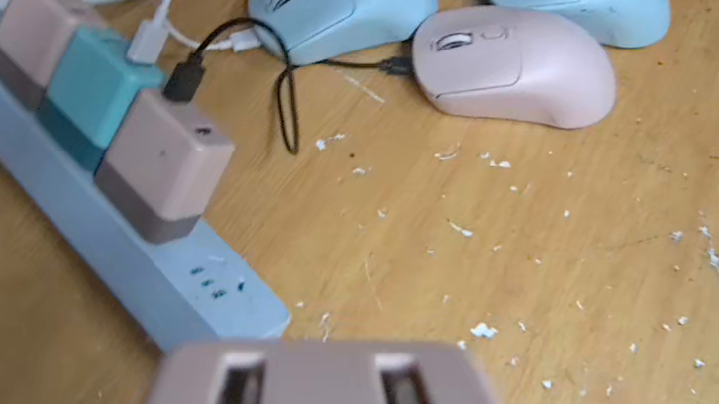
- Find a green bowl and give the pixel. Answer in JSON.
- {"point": null}
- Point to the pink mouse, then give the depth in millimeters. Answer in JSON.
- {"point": [514, 67], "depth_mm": 327}
